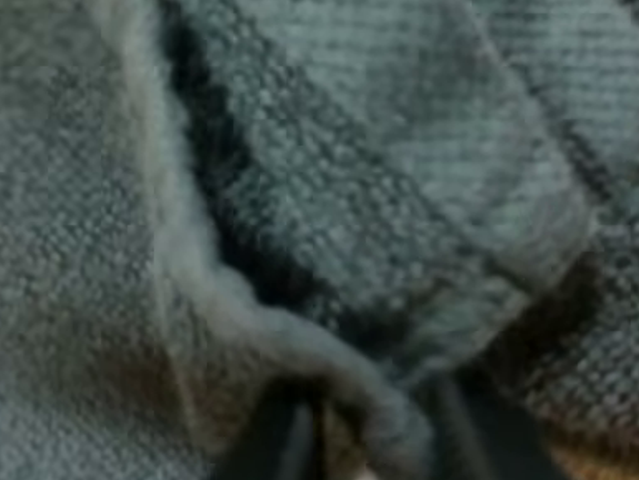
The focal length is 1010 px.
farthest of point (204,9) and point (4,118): point (4,118)
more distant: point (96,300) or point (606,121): point (96,300)
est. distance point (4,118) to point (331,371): 7.4 cm
